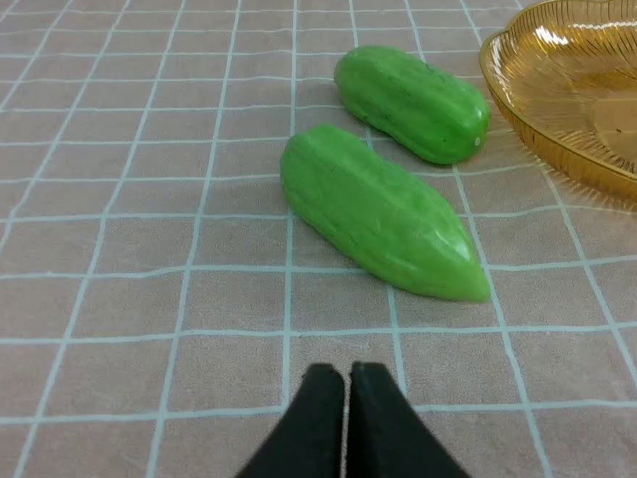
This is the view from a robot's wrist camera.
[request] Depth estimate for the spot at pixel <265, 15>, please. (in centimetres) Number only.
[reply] 55.3
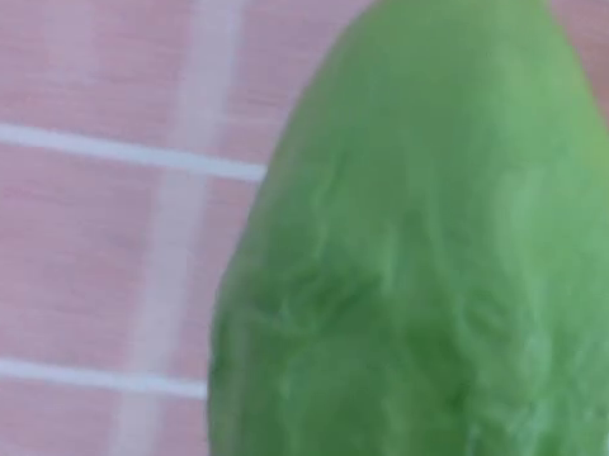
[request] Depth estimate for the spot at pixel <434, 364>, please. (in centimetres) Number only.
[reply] 8.3
